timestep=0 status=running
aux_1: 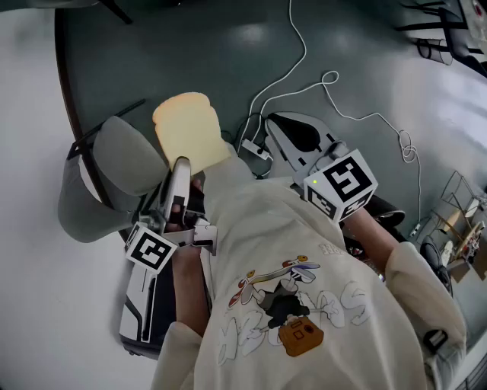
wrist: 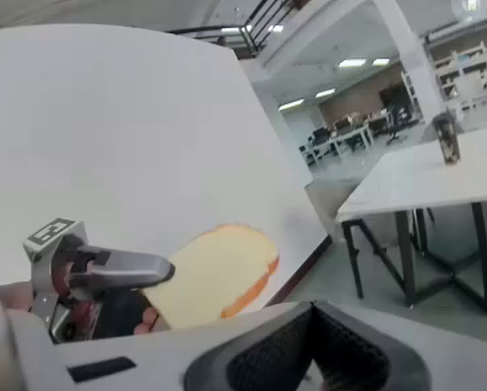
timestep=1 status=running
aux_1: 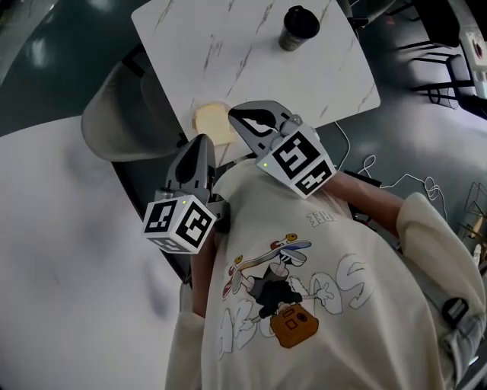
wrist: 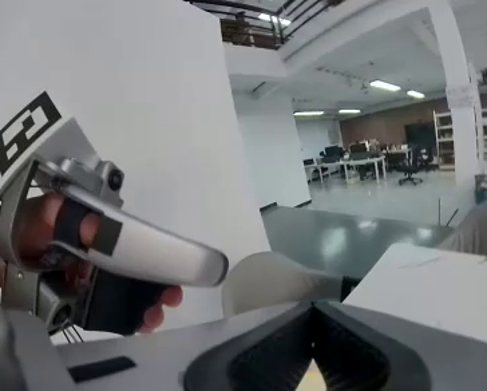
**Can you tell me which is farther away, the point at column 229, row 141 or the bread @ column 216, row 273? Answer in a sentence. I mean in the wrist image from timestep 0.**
Comparing how far the point at column 229, row 141 and the bread @ column 216, row 273 are from the camera, the farther is the point at column 229, row 141.

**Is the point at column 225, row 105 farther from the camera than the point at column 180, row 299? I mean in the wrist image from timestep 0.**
yes

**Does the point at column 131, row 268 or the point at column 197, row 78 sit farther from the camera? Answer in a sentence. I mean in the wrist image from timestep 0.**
In terms of distance to the camera, between the point at column 131, row 268 and the point at column 197, row 78 the larger belongs to the point at column 197, row 78.

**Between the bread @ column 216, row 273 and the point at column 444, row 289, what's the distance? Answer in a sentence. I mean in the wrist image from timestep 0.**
The direct distance between the bread @ column 216, row 273 and the point at column 444, row 289 works out to 1299 mm.

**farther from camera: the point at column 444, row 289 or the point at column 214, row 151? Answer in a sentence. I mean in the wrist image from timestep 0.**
Of the point at column 444, row 289 and the point at column 214, row 151, the camera is farther from the point at column 214, row 151.

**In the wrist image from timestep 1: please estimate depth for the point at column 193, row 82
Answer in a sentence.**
The camera sees the point at column 193, row 82 at a depth of 1044 mm.

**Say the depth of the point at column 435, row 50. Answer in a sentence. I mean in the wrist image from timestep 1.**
Relative to the camera, the point at column 435, row 50 sits at a depth of 1855 mm.

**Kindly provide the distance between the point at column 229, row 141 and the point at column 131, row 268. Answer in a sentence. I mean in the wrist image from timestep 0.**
distance from the point at column 229, row 141 to the point at column 131, row 268 is roughly 1341 mm

